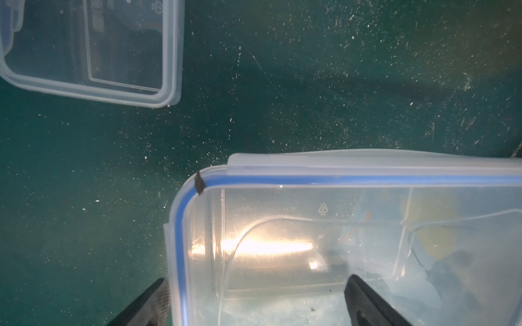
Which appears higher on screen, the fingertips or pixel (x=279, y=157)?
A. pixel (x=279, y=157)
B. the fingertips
A
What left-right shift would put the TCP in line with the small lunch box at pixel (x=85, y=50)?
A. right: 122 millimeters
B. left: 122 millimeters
B
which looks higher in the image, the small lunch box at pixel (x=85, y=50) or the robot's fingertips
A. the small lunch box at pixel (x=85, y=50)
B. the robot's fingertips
A
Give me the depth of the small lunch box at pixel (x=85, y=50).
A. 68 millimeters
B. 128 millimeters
B
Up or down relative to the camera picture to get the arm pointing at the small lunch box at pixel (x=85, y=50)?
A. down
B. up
B
